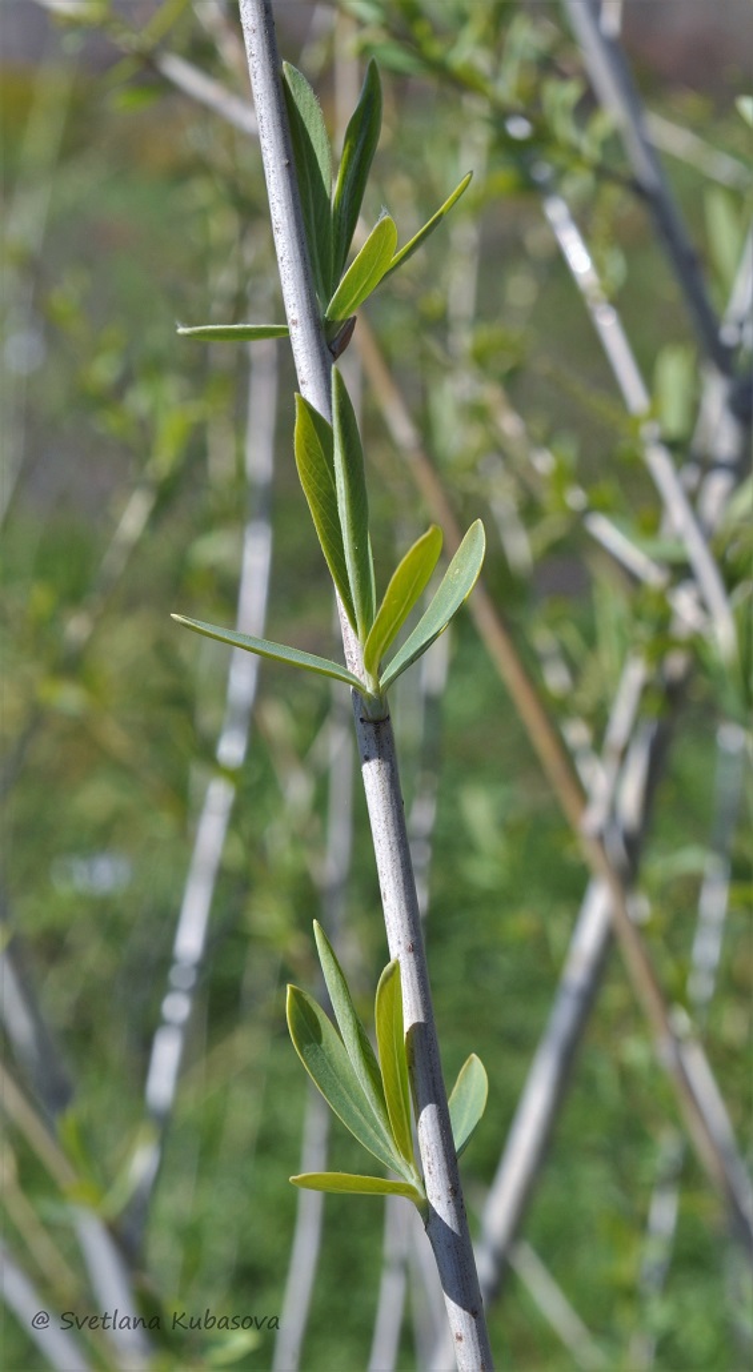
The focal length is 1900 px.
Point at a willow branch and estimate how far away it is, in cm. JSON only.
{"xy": [375, 739], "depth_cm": 23.9}
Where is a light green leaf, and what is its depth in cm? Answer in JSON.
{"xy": [351, 504], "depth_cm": 24.3}
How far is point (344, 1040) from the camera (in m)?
0.26
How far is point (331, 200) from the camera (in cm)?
25.3
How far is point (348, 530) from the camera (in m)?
0.24
